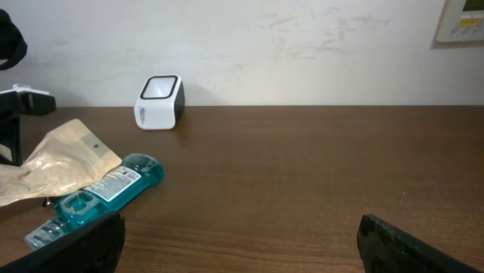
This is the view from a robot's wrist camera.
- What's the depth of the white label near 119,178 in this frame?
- Looks like 34.1 cm.
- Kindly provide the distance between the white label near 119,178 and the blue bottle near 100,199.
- I get 4.0 cm.
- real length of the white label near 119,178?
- My estimate is 5.5 cm.
